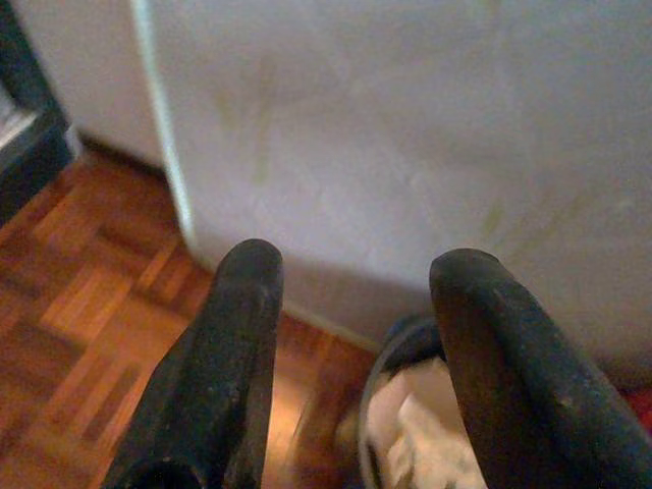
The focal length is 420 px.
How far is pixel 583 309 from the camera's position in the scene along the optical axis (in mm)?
450

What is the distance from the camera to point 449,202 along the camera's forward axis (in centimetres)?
39.0

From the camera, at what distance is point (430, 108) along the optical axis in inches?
12.37

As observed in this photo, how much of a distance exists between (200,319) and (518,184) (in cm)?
33.3

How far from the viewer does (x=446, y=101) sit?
0.999ft

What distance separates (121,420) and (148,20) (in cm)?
58.2

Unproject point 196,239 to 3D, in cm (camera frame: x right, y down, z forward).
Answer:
(-21.9, -0.6, 69.4)

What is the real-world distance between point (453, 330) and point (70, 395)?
0.746 meters

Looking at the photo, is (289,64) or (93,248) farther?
(93,248)

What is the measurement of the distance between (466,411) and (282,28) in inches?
11.88

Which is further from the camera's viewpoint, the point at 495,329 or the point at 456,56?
the point at 456,56

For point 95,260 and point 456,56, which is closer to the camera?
point 456,56

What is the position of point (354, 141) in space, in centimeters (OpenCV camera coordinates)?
(2.3, -9.1, 37.0)

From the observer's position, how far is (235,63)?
351 millimetres

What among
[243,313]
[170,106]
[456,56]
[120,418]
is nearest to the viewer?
[243,313]

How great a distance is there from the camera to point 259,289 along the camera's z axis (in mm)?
76

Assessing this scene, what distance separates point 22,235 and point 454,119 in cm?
80.9

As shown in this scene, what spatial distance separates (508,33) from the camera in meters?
0.252

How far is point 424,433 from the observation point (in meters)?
0.554

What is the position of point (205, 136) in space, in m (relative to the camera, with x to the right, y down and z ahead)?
(-0.131, -0.115, 0.446)

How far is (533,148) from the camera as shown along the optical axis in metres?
0.310

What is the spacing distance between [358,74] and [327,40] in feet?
0.109

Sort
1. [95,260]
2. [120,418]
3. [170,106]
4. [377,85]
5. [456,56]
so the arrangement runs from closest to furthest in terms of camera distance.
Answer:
[456,56] < [377,85] < [170,106] < [120,418] < [95,260]
